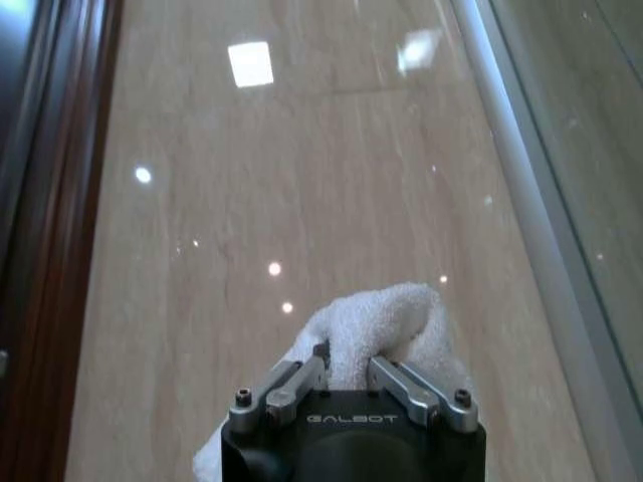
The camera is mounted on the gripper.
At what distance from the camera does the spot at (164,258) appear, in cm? ~38.4 cm
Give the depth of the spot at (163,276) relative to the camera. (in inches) ~14.8 in
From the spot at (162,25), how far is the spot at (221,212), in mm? ~281 mm
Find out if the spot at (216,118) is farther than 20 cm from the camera yes
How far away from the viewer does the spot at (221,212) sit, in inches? ~15.9 in
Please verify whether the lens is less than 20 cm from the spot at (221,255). no
